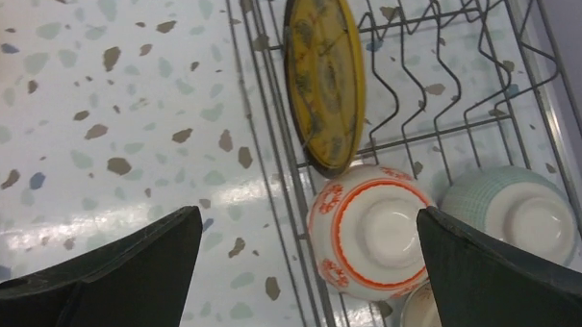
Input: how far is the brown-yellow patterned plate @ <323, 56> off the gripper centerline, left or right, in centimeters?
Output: 1.1 centimeters to the right
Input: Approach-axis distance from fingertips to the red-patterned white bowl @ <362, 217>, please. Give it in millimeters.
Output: Roughly 64 millimeters
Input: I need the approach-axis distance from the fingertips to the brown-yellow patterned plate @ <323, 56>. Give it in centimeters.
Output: Roughly 15.7 centimeters
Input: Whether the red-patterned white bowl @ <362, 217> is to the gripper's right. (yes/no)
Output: Yes
